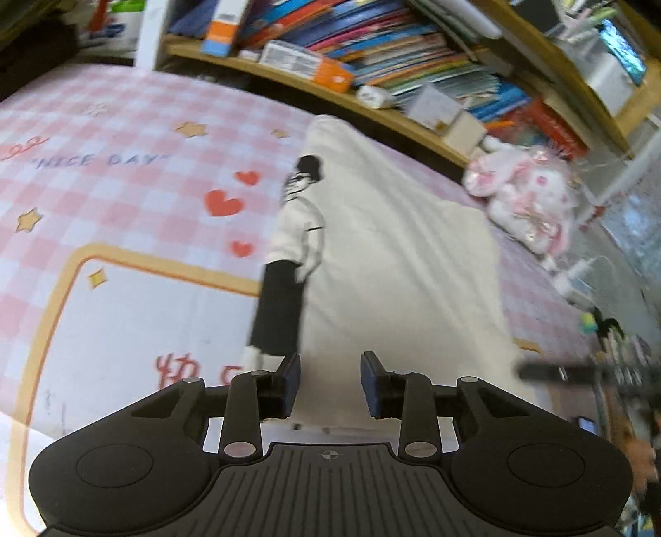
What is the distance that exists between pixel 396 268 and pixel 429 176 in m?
0.281

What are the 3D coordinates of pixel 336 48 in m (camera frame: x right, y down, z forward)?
(0.007, -0.381, 0.394)

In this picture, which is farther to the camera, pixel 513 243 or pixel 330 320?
pixel 513 243

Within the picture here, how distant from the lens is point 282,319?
19.2cm

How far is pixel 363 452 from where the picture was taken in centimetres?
6.0

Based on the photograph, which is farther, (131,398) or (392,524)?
(131,398)

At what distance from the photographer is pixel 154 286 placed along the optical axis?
0.172 metres

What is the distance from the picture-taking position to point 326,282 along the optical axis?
22.1 cm

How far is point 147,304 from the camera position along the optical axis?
164 millimetres

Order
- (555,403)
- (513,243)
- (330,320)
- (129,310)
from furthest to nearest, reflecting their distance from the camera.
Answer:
(513,243), (555,403), (330,320), (129,310)

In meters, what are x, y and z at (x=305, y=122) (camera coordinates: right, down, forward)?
(-0.036, -0.222, 0.384)

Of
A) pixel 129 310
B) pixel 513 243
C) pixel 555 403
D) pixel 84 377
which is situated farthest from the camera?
pixel 513 243

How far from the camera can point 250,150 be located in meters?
0.296

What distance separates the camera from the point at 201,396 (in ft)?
0.264

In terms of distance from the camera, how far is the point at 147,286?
0.170m

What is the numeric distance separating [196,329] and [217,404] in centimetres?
10.0

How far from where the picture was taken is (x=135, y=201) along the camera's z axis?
0.201 meters

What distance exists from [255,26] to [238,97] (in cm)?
15.2

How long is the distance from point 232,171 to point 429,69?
39.9 centimetres

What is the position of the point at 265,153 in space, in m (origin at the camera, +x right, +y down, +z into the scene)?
(-0.070, -0.139, 0.304)

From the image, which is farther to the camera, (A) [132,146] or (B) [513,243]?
(B) [513,243]

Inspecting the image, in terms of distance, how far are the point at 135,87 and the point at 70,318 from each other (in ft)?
1.111

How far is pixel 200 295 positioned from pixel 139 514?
16.1 centimetres
